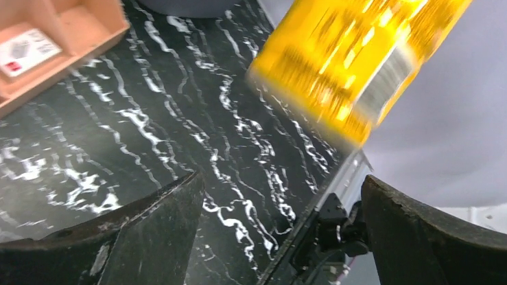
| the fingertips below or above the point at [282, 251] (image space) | Above. |
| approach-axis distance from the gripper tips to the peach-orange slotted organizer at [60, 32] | 203mm. |
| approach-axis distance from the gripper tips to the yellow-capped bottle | 23mm. |
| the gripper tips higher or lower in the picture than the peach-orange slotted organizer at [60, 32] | Lower. |
